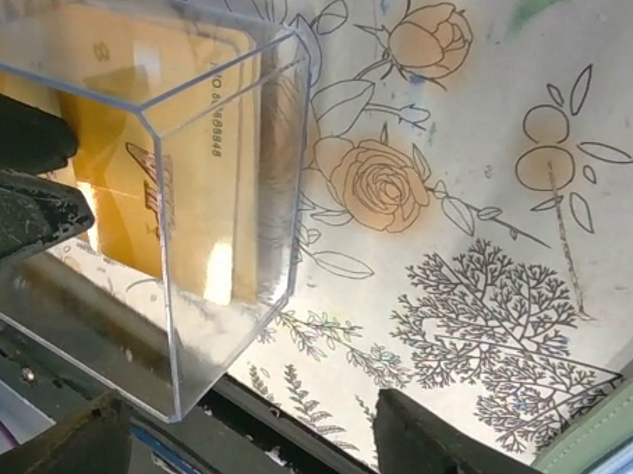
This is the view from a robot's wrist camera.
The gripper tips — how far from the box at (169, 75)?
Answer: 9.0 centimeters
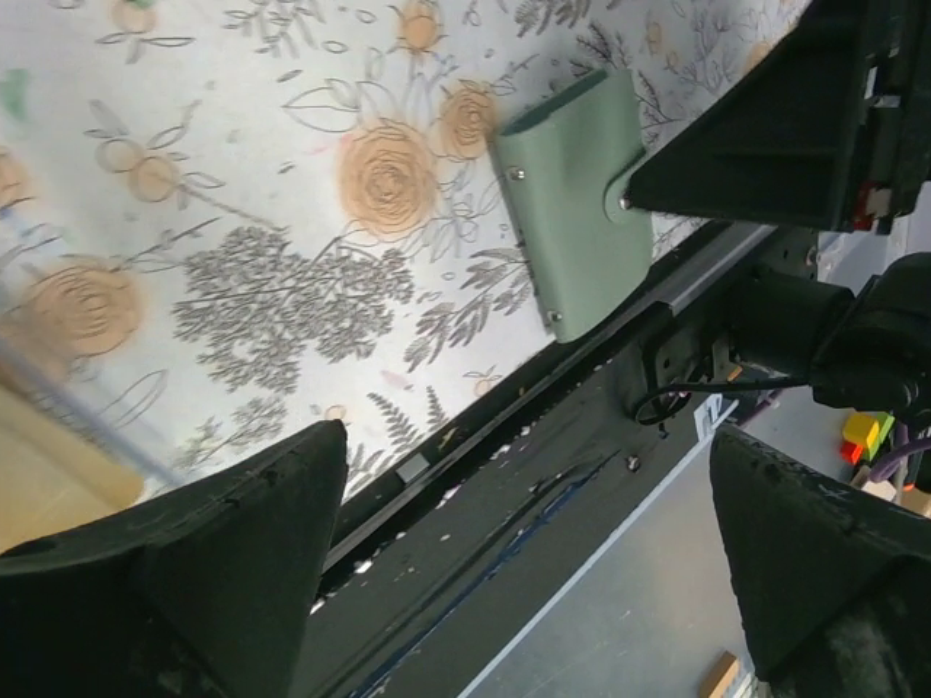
The gripper tips — how far from the sage-green card holder at (568, 149)?
Answer: 15.8 centimeters
